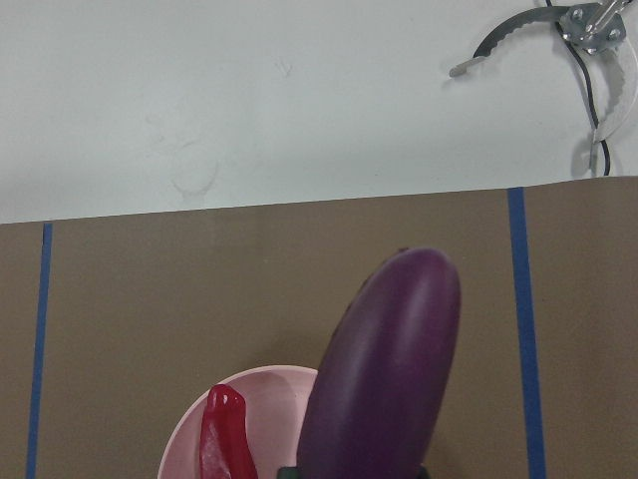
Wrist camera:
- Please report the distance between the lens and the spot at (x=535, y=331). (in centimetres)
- 30.6 centimetres
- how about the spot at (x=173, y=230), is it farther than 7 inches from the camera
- Yes
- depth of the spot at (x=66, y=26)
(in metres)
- 0.595 metres
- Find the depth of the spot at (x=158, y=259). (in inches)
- 15.5 inches
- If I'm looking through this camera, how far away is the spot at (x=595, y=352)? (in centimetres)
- 29.5 centimetres
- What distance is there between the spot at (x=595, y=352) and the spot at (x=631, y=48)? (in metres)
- 0.275 metres
